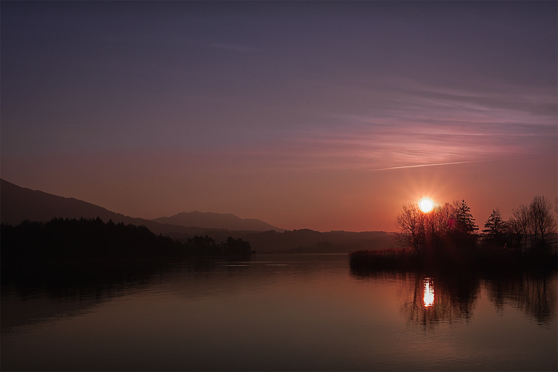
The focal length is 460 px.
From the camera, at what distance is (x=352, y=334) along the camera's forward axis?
66.4 feet

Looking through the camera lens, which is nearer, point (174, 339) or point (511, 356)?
point (511, 356)

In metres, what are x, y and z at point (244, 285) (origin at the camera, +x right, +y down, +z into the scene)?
(-3.22, 9.39, 43.31)

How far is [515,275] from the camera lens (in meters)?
53.0

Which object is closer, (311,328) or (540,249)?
(311,328)

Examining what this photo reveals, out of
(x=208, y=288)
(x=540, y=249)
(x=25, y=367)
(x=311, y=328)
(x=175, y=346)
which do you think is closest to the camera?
(x=25, y=367)

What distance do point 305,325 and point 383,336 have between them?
14.1 feet

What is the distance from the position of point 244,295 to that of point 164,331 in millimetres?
14126

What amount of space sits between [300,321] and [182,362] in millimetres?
9000

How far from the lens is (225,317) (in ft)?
81.9

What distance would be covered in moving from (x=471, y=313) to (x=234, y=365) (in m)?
15.6

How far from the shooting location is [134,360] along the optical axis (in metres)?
16.4

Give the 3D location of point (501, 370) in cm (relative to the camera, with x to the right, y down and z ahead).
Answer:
(719, 595, 1484)

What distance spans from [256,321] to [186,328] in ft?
12.3

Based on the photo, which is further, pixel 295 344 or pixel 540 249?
pixel 540 249

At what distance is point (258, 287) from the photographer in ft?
136

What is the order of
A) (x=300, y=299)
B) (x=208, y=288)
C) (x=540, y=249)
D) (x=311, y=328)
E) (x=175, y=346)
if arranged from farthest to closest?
(x=540, y=249) → (x=208, y=288) → (x=300, y=299) → (x=311, y=328) → (x=175, y=346)

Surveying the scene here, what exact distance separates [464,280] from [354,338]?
101 ft

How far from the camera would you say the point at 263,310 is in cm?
2745

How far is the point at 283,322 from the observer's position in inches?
922

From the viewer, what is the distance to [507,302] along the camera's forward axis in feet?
96.5

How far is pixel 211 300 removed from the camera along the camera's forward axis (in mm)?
32281

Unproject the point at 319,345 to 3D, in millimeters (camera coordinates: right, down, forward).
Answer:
(1624, 6355, 18359)
